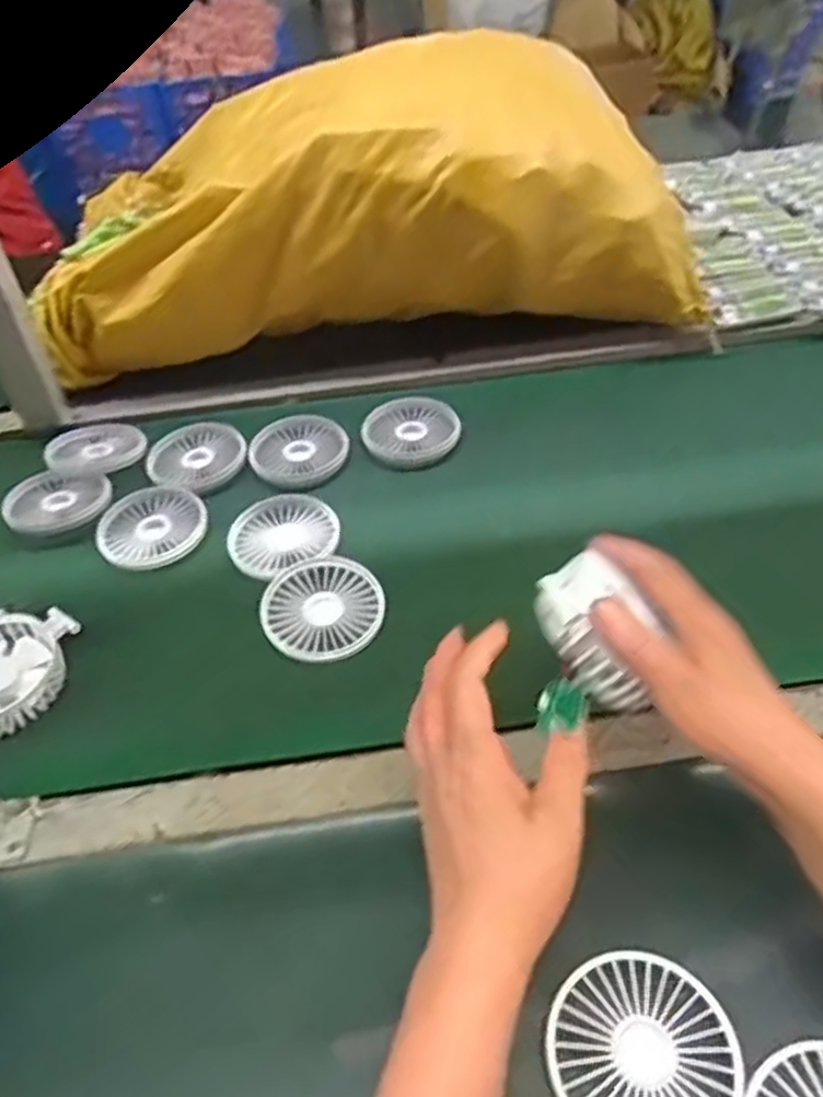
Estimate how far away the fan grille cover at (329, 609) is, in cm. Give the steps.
Edges: (258, 609), (386, 609)
Actual span ≈ 9.4 cm
Span in pixels = 386 - 258 = 128 px
Focal length ≈ 800 px
Distance = focal length · actual span / span in pixels = 800 · 9.4 / 128 = 58.8 cm
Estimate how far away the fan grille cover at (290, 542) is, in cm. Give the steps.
Edges: (228, 556), (334, 511)
Actual span ≈ 9.2 cm
Span in pixels = √((334 - 228)² + (556 - 511)²) = 115 px
Distance = focal length · actual span / span in pixels = 800 · 9.2 / 115 = 64.0 cm
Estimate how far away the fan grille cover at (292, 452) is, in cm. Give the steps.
Edges: (248, 451), (350, 451)
Actual span ≈ 9.3 cm
Span in pixels = 350 - 248 = 102 px
Distance = focal length · actual span / span in pixels = 800 · 9.3 / 102 = 72.9 cm
